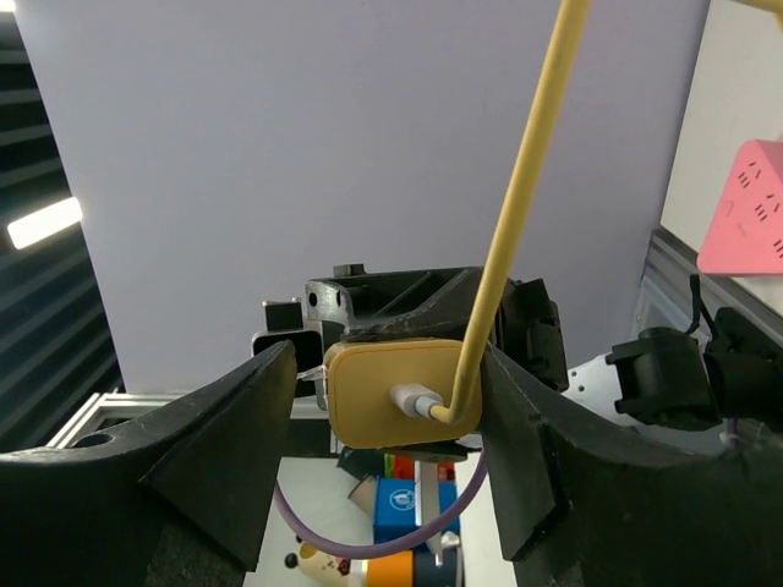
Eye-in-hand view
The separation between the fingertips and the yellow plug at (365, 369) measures 19 millimetres.
